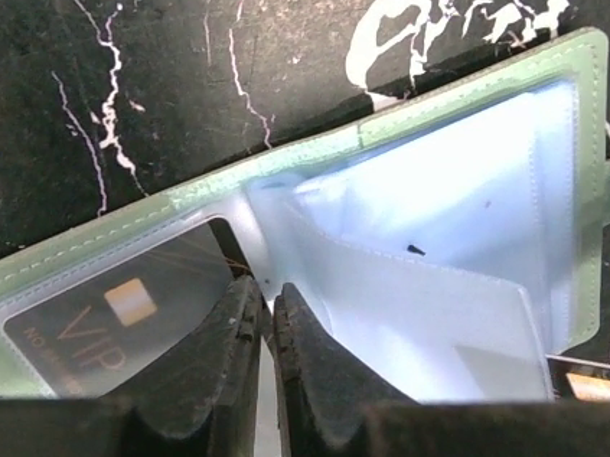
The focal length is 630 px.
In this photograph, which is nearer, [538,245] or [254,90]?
[254,90]

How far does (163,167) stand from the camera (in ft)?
0.429

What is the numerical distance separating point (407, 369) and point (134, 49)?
10.4 centimetres

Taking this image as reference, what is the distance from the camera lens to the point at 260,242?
0.143 m

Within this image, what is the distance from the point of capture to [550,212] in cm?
16.1

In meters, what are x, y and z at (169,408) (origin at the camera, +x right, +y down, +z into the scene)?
(-0.016, 0.021, 0.072)

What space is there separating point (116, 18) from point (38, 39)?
1.4cm

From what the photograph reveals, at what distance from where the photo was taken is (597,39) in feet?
0.469

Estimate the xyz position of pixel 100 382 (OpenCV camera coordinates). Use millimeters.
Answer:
(-51, 38, 153)

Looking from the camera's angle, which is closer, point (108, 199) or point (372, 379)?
point (372, 379)

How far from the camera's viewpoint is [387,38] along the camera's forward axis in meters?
0.129

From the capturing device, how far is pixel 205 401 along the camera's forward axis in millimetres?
76

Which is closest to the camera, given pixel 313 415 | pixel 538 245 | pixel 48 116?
pixel 313 415

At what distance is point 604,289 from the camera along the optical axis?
195 millimetres

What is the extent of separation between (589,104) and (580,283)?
56 mm

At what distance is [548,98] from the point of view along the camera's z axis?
143 mm

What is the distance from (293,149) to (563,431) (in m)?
0.106

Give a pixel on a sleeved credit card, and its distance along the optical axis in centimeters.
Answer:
(107, 317), 14.4 centimeters
